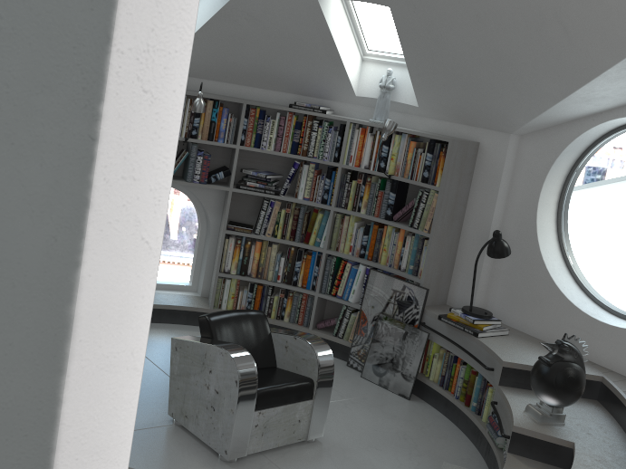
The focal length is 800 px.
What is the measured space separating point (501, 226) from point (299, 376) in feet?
7.32

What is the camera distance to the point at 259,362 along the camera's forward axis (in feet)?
17.8

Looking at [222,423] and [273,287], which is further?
[273,287]

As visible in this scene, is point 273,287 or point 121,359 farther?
point 273,287

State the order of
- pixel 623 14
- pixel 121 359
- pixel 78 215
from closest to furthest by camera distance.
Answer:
pixel 78 215 → pixel 121 359 → pixel 623 14

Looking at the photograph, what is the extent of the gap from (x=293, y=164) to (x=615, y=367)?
3110 millimetres

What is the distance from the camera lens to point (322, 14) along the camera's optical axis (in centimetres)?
604

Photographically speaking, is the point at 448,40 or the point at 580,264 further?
the point at 580,264

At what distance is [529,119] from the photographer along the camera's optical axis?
5.93 meters

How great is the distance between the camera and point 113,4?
4.35ft

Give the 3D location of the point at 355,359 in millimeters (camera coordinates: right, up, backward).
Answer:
(352, -1051, -6872)

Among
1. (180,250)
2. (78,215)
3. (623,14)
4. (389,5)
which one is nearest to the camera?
(78,215)

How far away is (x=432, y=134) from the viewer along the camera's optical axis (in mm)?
6502

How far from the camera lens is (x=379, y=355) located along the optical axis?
6.65 meters

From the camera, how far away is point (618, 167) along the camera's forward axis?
35.2 meters

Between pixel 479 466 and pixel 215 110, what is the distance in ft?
11.4

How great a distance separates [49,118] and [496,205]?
17.8 ft

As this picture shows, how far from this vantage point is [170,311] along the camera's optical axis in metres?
7.09

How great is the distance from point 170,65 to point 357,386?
5.35 m

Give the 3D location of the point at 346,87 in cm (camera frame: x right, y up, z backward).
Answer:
(29, 127, -688)

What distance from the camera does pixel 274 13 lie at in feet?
20.0

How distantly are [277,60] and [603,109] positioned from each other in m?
2.58

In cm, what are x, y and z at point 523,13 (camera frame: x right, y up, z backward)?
(125, 132, -482)
